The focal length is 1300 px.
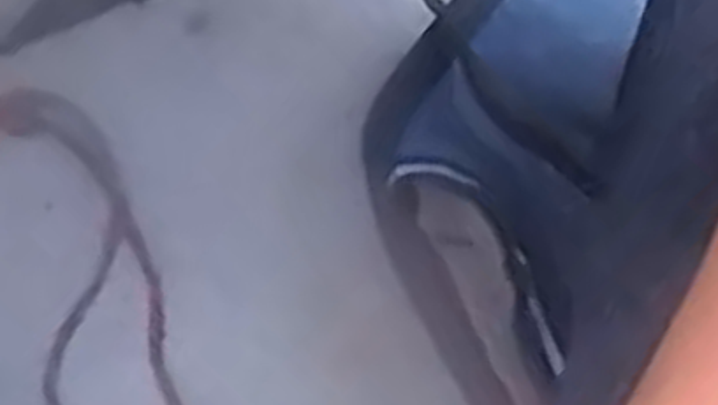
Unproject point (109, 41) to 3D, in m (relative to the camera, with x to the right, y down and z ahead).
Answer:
(-0.113, -0.073, 0.586)

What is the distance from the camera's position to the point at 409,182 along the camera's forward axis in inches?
20.62

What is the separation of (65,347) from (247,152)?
4.61 inches

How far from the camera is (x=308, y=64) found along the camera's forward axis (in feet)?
1.949

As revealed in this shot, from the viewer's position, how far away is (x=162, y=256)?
56.0 cm

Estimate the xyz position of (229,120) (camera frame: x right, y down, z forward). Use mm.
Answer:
(-58, -37, 584)

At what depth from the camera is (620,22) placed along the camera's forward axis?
0.582 m

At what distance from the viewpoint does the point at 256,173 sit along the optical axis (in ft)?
1.894

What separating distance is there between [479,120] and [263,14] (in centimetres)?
11.3

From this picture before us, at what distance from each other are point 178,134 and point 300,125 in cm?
5.5

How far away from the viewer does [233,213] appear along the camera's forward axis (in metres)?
0.569

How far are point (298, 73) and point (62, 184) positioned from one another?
0.117m

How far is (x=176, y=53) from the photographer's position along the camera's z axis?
590mm

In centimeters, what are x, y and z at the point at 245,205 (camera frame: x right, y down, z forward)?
(-5.0, 0.1, 57.1)

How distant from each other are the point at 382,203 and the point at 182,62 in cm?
13.2

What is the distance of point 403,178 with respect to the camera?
52.1cm

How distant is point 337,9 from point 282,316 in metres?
0.145

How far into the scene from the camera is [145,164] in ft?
1.867
